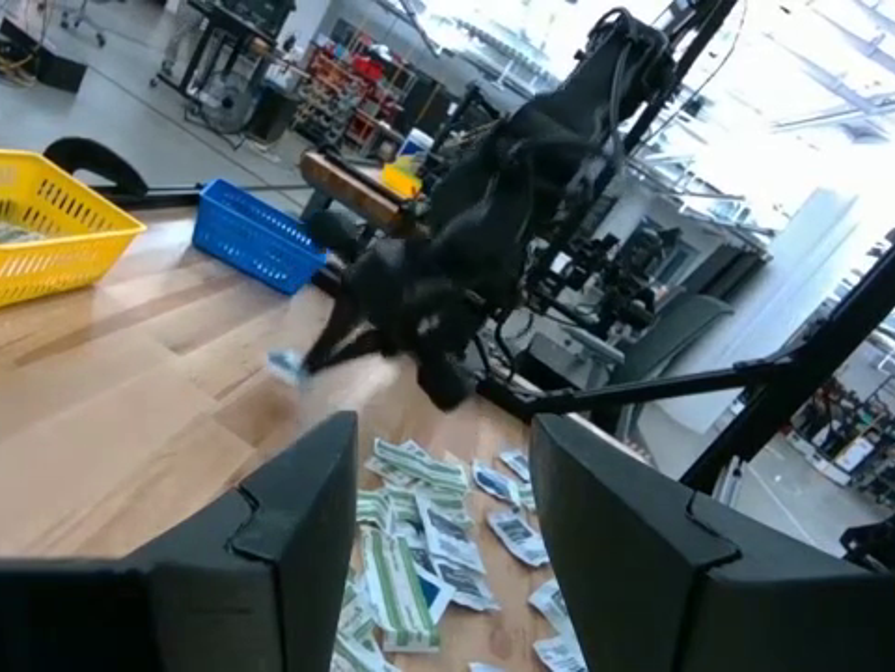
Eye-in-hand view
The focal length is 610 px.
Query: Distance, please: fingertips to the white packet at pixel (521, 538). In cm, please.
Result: I estimate 42.4 centimeters.
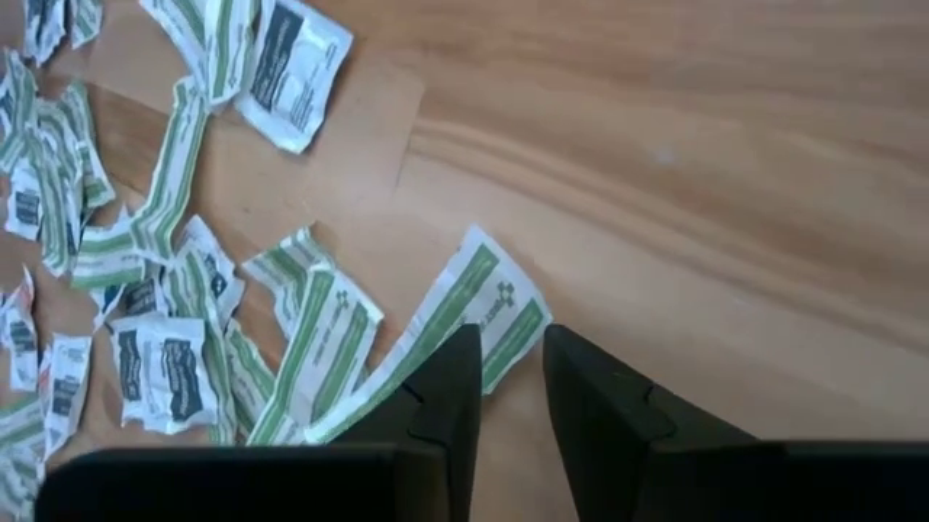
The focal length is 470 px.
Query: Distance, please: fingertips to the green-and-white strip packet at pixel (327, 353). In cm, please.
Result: I estimate 7.0 centimeters.
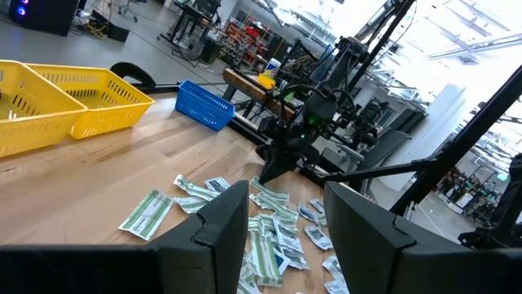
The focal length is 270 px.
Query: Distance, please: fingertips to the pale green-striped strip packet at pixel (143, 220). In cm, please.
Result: I estimate 25.5 centimeters.
